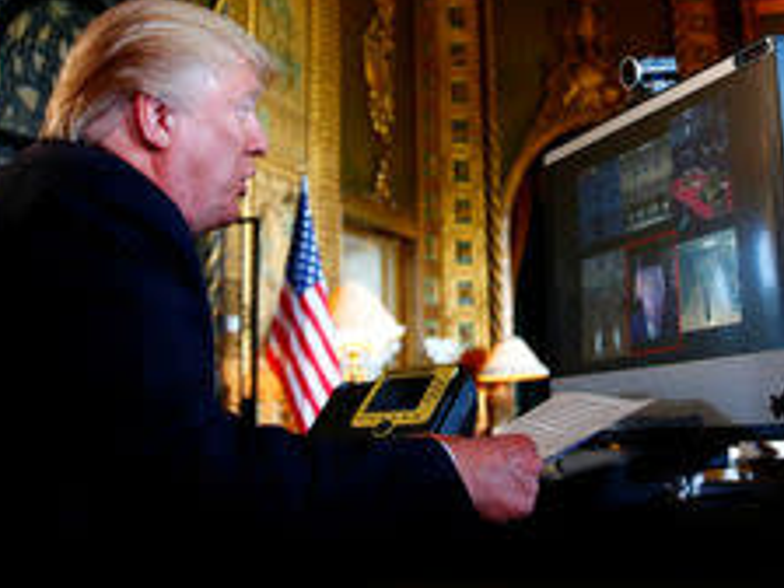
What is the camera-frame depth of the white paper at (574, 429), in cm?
150.9
